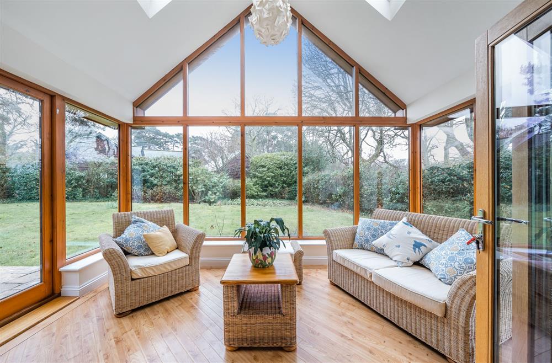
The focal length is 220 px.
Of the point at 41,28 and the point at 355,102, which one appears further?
the point at 355,102

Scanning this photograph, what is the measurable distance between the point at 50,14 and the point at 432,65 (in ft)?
13.0

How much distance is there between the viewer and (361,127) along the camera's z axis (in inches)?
139

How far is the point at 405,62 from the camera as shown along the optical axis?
2.88 metres

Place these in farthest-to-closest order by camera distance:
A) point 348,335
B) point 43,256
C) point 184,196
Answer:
point 184,196
point 43,256
point 348,335

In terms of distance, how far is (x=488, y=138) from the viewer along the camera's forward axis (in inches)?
50.4

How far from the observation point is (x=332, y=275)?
272 cm

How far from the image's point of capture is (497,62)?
1270 millimetres

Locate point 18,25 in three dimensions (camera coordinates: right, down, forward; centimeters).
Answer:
(-217, -132, 186)

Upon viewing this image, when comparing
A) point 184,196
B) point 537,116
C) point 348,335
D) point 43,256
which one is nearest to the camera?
point 537,116

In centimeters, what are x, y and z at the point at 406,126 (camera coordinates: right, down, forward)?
(210, -88, 354)

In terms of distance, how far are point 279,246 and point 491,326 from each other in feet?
4.64

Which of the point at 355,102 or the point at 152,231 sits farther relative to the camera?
the point at 355,102

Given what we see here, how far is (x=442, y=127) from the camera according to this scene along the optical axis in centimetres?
302

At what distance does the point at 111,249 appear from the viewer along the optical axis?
2.07 metres

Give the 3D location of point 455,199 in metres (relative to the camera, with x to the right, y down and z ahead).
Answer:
(2.28, 0.23, 2.82)

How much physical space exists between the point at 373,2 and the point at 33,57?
349 centimetres

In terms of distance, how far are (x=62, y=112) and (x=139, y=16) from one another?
1389 mm

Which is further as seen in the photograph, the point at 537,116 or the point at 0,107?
the point at 0,107

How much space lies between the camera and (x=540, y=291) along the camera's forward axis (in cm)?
107

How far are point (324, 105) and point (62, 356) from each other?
3926 millimetres

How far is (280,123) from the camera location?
11.4ft

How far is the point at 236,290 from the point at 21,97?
2.74 meters
